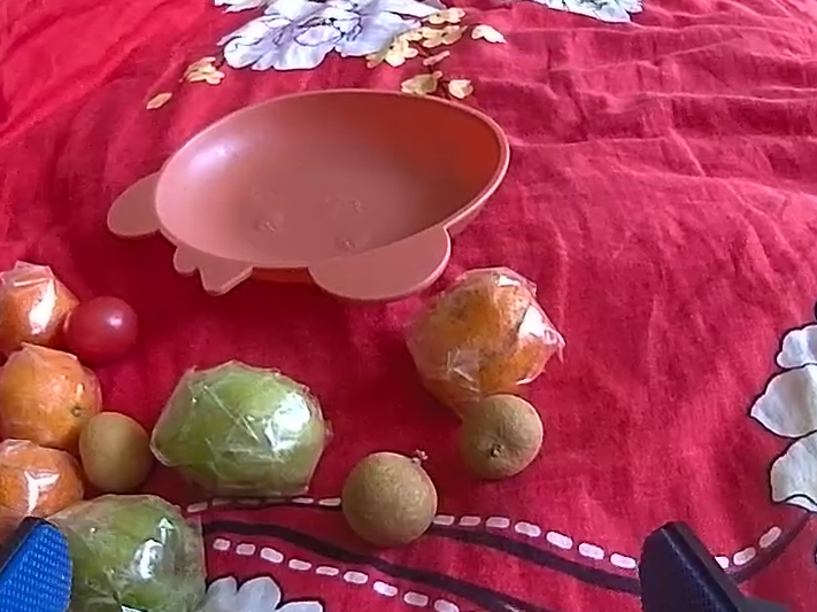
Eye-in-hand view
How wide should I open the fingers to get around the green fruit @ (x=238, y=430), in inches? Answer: 2
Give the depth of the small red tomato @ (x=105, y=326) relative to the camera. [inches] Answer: 10
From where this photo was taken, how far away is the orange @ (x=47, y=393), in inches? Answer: 9
